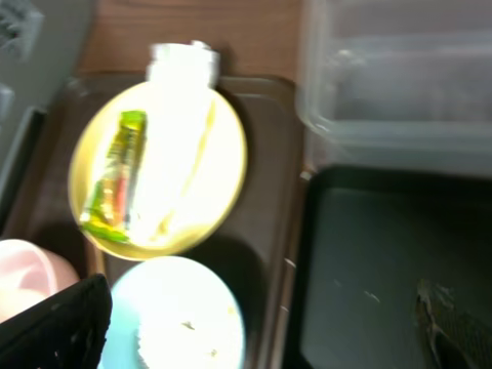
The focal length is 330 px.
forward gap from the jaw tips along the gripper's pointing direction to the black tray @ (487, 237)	14.4 cm
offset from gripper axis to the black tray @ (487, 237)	17.7 cm right; 7.3 cm down
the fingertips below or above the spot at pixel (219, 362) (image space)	above
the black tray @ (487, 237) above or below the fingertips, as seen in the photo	above
